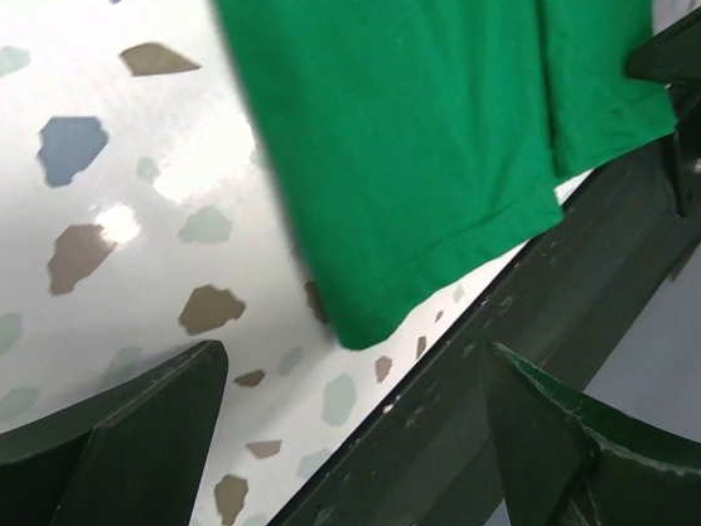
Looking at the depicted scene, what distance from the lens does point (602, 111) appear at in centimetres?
22.4

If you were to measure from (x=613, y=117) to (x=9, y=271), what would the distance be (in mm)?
244

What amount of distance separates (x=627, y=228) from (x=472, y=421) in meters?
0.149

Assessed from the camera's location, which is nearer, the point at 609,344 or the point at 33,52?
the point at 33,52

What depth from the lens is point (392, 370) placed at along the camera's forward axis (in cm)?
19.9

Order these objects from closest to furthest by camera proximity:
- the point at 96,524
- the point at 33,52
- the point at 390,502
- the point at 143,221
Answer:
1. the point at 96,524
2. the point at 33,52
3. the point at 143,221
4. the point at 390,502

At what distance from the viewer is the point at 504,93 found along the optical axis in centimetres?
19.5

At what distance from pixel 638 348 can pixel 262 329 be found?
27.6 centimetres

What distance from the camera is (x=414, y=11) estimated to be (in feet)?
0.535

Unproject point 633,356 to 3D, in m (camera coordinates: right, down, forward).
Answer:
(0.190, 0.063, 0.316)

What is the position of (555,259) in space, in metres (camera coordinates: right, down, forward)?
(0.104, -0.002, 0.243)

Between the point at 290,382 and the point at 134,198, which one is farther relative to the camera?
the point at 290,382

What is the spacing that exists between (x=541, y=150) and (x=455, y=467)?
151 millimetres

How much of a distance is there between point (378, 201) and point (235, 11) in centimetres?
7.1

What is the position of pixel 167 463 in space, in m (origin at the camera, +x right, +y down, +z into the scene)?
(-0.040, 0.043, 0.107)

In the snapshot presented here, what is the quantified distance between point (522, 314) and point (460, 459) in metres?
0.076

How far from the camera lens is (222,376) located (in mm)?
146

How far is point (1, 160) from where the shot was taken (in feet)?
0.376

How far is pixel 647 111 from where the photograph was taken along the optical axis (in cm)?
23.9

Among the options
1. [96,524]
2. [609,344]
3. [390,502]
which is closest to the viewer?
[96,524]

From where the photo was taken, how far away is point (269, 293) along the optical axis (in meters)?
0.160

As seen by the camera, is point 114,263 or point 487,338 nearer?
point 114,263

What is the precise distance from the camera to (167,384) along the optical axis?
0.352 feet
